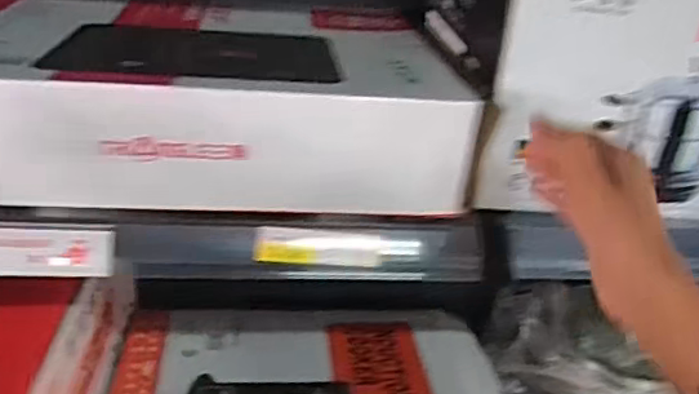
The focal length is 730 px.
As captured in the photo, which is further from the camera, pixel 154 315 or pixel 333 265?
pixel 154 315

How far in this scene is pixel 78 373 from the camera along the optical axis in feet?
2.333

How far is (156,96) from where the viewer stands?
50.7cm

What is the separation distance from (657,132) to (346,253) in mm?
274

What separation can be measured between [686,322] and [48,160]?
1.384 feet

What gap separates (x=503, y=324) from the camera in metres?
1.038

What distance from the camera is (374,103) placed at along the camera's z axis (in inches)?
20.11

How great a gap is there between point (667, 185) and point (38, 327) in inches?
22.52

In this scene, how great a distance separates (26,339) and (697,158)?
23.68 inches

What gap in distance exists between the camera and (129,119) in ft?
1.668

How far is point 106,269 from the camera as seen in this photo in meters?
0.549

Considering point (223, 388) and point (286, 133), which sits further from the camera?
point (223, 388)

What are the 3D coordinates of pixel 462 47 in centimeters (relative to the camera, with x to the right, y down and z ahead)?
(10.2, -13.6, 66.2)

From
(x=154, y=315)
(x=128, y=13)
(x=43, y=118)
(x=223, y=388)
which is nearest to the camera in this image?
(x=43, y=118)

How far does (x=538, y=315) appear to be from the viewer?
3.079ft

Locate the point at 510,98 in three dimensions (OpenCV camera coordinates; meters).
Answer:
(0.127, -0.077, 0.576)

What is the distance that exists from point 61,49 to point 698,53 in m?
0.496

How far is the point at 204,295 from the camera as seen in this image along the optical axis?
98.4cm

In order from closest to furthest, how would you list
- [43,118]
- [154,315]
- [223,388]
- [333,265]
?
[43,118]
[333,265]
[223,388]
[154,315]

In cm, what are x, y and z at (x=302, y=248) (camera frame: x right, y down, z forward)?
(-3.7, 4.0, 56.6)

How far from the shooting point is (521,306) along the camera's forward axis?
954mm

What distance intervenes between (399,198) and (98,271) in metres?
0.232
